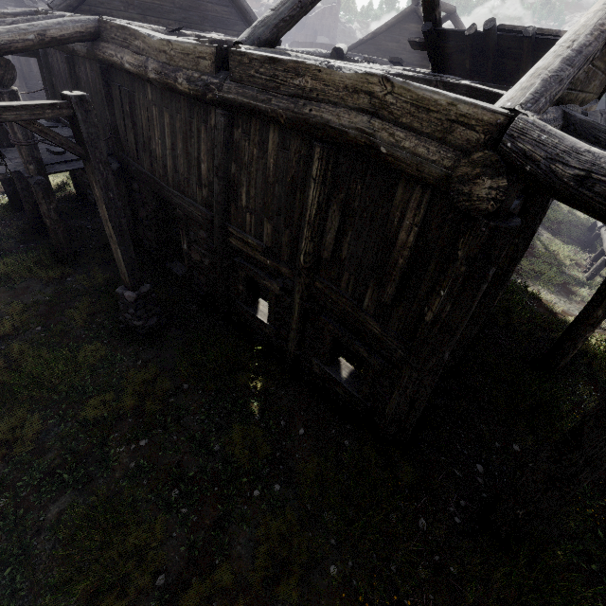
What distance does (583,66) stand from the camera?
321 cm

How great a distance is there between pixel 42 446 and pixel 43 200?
631 centimetres

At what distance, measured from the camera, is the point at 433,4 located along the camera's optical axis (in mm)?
8047

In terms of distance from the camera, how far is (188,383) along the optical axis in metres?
6.41

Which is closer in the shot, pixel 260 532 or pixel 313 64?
pixel 313 64

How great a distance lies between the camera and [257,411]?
19.8 ft

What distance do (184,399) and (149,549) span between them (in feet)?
7.95

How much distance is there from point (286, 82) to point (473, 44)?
7.37 m

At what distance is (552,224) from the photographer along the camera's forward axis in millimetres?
24047

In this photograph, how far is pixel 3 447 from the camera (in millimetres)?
4945

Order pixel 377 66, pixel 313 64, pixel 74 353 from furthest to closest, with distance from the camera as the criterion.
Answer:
1. pixel 377 66
2. pixel 74 353
3. pixel 313 64

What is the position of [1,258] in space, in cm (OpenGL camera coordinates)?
(-904, 135, -909)

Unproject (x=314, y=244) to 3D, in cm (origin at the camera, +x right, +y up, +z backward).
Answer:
(20, 96, -500)

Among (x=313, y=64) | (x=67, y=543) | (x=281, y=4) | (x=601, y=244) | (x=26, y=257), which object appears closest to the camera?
(x=313, y=64)

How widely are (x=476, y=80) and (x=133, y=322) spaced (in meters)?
12.4

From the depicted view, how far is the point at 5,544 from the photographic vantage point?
13.4ft

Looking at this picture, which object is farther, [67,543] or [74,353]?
[74,353]

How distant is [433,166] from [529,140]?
858mm

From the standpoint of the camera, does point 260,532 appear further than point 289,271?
No

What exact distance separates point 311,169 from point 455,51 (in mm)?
8380

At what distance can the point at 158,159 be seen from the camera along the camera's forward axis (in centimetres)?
746

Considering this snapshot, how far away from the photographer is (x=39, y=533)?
4289 millimetres

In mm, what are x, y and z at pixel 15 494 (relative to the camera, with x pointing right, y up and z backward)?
(-4375, -2919, -4613)
